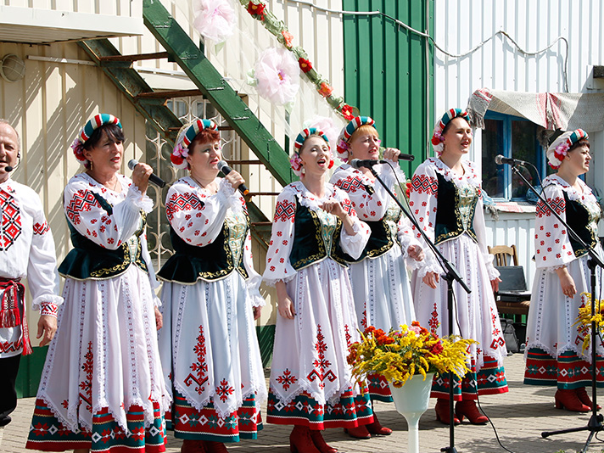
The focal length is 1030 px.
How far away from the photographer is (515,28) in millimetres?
11589

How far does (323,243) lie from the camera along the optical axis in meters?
6.25

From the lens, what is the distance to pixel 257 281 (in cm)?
602

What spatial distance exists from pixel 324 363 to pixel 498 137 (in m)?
6.13

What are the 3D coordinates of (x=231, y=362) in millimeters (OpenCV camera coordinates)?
(-393, 755, 5702)

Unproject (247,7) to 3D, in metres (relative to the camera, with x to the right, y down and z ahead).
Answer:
(-0.43, -1.72, 8.10)

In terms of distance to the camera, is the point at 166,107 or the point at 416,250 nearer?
the point at 416,250

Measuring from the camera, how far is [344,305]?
20.6ft

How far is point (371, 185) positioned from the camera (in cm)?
668

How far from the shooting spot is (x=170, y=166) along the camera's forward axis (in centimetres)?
883

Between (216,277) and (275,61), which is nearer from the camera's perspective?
(216,277)

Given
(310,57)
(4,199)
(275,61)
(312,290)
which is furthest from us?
(310,57)

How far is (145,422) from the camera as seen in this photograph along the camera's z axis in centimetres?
539

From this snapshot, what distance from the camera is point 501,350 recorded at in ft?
23.3

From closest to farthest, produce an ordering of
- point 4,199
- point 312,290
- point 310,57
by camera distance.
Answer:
point 4,199 < point 312,290 < point 310,57

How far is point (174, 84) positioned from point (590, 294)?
3.96 metres

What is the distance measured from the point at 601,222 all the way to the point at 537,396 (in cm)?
471

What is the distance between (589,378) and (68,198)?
4009 millimetres

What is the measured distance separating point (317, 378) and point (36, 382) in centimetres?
295

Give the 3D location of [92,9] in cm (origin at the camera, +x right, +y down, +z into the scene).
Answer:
(-144, -150, 715)

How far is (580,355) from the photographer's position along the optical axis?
726cm

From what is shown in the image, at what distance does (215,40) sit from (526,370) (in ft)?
11.2

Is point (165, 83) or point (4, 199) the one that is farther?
point (165, 83)
